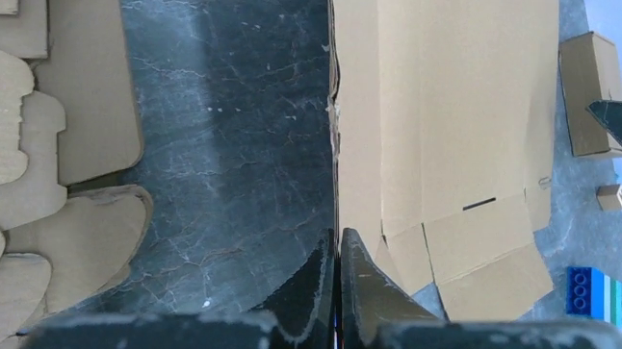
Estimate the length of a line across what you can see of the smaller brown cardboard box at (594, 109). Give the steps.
True size ≈ 18.5 cm
Endpoints: (585, 33), (601, 156)
Apparent size = √((601 − 585)² + (156 − 33)²) = 124 px
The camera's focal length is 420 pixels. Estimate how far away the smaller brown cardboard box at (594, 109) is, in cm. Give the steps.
Distance from the camera = focal length × true size ÷ apparent size = 420 × 18.5 ÷ 124 = 62.7 cm
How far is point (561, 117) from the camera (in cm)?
62.0
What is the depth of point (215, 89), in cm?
29.2
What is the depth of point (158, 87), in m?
0.269
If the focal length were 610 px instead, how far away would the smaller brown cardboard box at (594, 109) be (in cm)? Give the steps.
Distance from the camera = focal length × true size ÷ apparent size = 610 × 18.5 ÷ 124 = 91.0 cm
